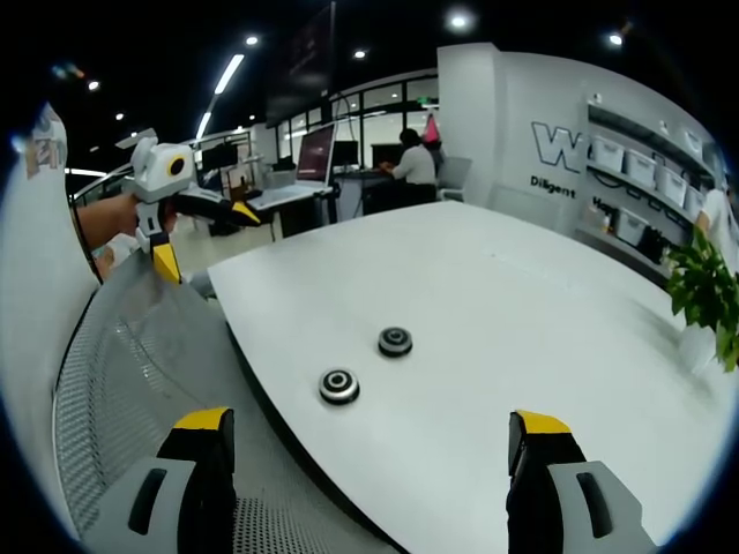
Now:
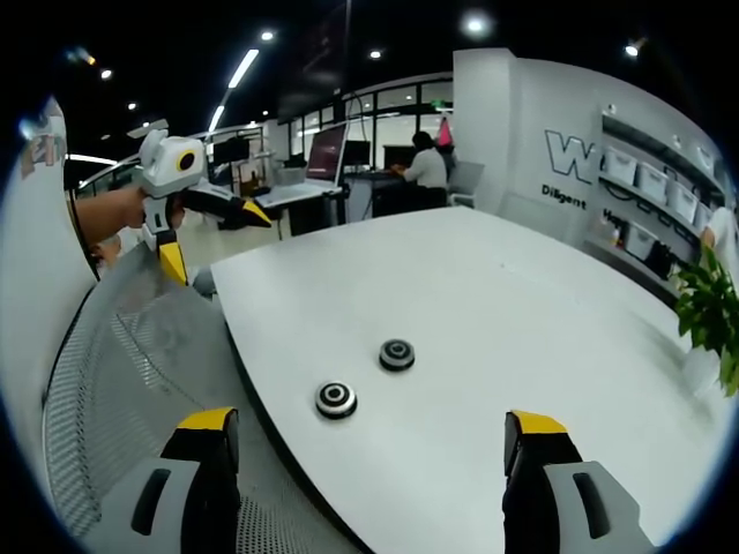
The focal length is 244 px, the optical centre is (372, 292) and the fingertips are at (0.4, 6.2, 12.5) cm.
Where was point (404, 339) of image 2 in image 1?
[401, 327]
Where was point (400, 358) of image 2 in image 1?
[398, 344]
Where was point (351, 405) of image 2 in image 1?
[354, 391]
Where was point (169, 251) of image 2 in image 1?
[162, 251]
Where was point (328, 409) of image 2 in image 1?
[332, 395]
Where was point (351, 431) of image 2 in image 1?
[355, 417]
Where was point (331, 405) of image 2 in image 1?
[335, 391]
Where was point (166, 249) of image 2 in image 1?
[160, 250]
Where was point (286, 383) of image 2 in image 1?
[289, 373]
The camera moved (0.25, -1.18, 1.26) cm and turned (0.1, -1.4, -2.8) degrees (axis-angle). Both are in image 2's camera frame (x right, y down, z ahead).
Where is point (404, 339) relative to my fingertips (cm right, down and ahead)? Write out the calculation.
Match in image 1: (401, 327)
Lens distortion: small
Corrected for the turn = (401, 327) rotated by (-0.1, 1.4, 2.8) degrees = (405, 329)
Disparity in y = 329 - 339 = -10 px
Pixels from centre = 329 - 292 = 37 px
Depth = (focal length * move down - pixels from centre * move ahead) / disparity = (244 * (-1.18) - 37 * 1.26) / (-10) = (-287.92 - 46.62) / (-10) = -334.54 / (-10) = 33.5 cm
Right of the camera ~ 4.5 cm
Down from the camera ~ 6.7 cm
Offset = (right, down, depth) - fingertips = (4.5, 6.7, 33.5) - (0.4, 6.2, 12.5) = (4.1, 0.5, 21.0) cm
Would closing now pinch that exact spot? no
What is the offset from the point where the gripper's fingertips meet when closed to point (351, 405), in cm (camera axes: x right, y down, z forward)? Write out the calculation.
Match in image 1: (354, 391)
Lens distortion: too large to triangulate
Depth ~ 22.6 cm
Right of the camera ~ -2.1 cm
Down from the camera ~ 11.4 cm
Offset = (right, down, depth) - fingertips = (-2.1, 11.4, 22.6) - (0.4, 6.2, 12.5) = (-2.5, 5.2, 10.1) cm
Would closing now pinch that exact spot? no
